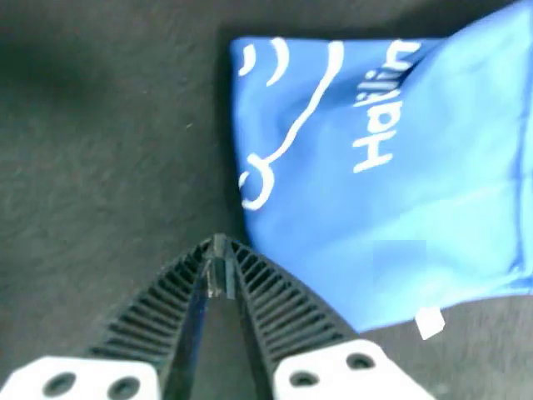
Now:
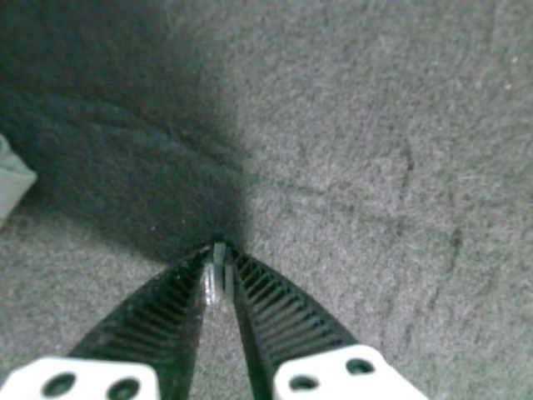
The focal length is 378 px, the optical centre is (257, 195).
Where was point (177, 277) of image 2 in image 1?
on the gripper
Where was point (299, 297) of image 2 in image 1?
on the gripper
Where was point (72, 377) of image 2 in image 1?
on the gripper
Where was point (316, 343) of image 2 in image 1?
on the gripper
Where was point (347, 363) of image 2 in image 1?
on the gripper
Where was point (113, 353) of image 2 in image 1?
on the gripper
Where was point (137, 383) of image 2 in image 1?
on the gripper
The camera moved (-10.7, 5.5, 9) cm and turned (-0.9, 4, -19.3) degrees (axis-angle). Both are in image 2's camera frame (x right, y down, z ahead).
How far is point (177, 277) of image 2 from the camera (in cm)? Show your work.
In image 1: it moves with the camera, so can't triangulate
Depth ~ 10.8 cm
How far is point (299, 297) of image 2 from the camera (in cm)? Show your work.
In image 1: it moves with the camera, so can't triangulate
Depth ~ 9.7 cm
